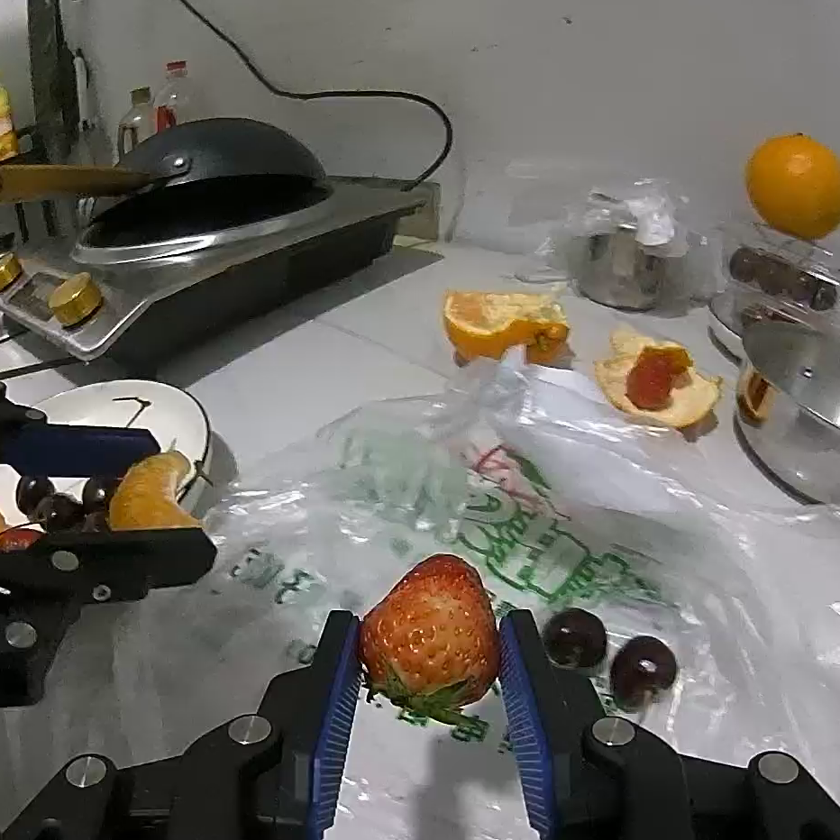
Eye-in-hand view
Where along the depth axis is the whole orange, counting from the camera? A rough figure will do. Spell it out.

Thirty-two centimetres.

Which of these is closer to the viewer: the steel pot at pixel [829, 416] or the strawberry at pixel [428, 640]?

The strawberry.

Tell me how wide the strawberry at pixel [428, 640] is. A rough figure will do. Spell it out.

Three centimetres.

